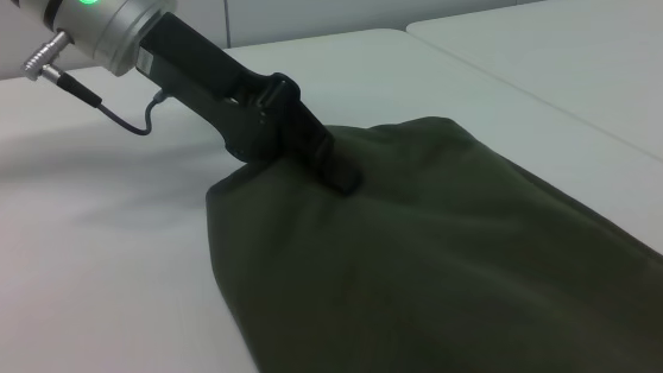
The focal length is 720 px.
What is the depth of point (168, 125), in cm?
59.7
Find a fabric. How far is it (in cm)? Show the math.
Pixel: (458, 263)
Endpoints: (210, 245), (642, 245)
Apparent size = 642 - 210 = 432 px
Physical size ≈ 24.4 cm
Distance = focal length × physical size / apparent size = 720 × 24.4 / 432 = 40.7 cm
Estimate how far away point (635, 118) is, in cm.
59.0
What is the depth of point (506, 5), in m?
0.95
